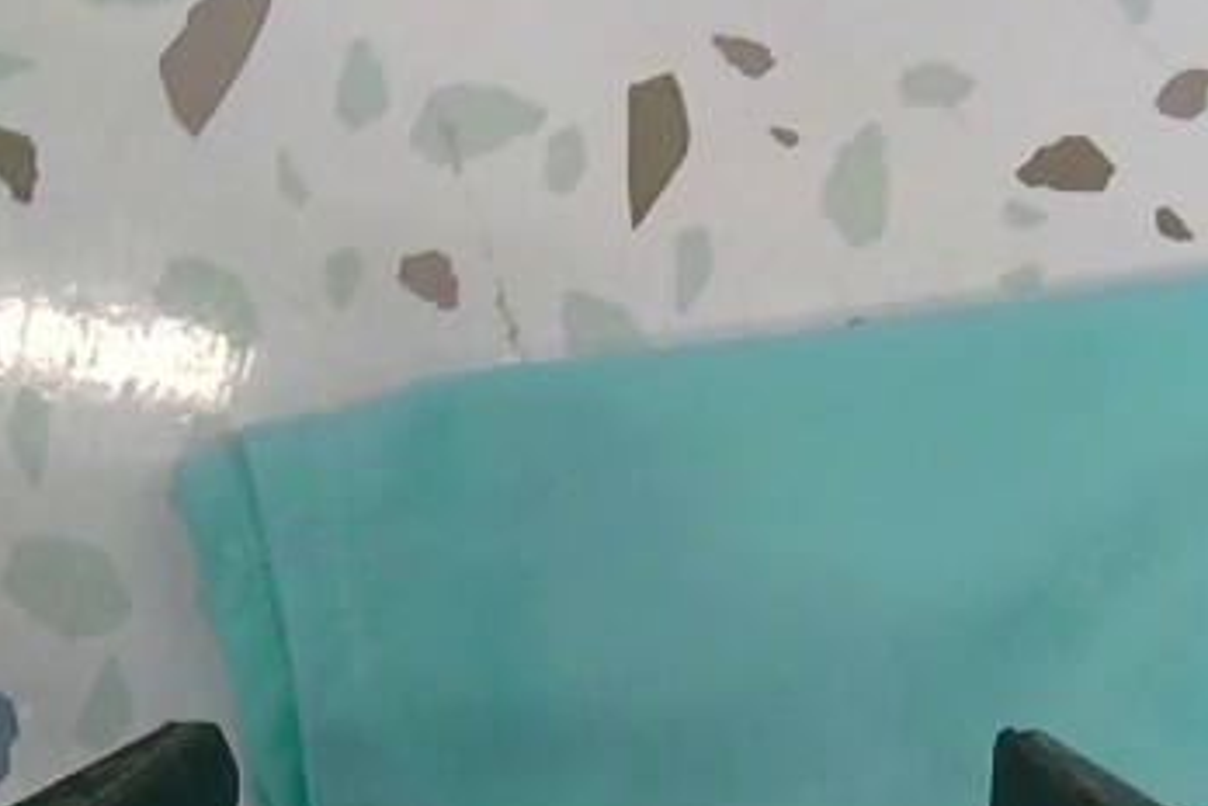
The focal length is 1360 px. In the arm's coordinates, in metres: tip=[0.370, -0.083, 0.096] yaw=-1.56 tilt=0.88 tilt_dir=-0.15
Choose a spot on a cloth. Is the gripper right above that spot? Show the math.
Cloth: at (633, 661)
Going straight down, the gripper lands at: (530, 687)
Error right in the image ≈ 0.017 m
Error up in the image ≈ 0.005 m
Image right, in the arm's axes = (cos(yaw), sin(yaw)) = (cos(-1.56), sin(-1.56)) = (0.011, -1.000)
Image up, in the arm's axes = (-sin(yaw), cos(yaw)) = (1.000, 0.011)
Move = error right × image right + error up × image up = 0.017 × (0.011, -1.000) + 0.005 × (1.000, 0.011) = (0.005, -0.017) m
New position = tip + move = (0.370, -0.083) + (0.005, -0.017) = (0.375, -0.100) m
Distance to move = √(0.005² + (-0.017)²) = 0.018 m
Lined up (within 0.02 m)? 0.018 < 0.02, so yes
